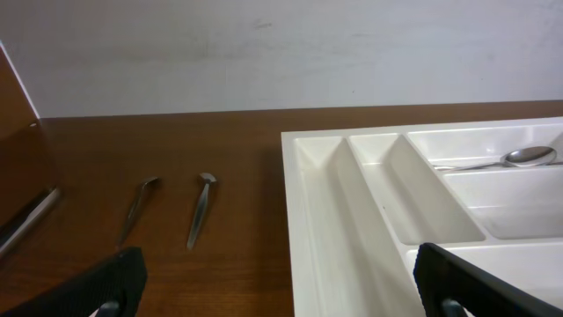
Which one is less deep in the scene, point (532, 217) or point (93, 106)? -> point (532, 217)
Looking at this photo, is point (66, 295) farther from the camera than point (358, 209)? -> no
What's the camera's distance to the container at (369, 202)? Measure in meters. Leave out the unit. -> 0.308
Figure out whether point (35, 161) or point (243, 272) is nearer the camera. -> point (243, 272)
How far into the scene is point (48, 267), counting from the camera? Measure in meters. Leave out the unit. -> 0.296
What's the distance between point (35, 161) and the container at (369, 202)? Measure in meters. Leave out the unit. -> 0.542
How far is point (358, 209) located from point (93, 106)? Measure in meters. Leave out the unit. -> 0.601
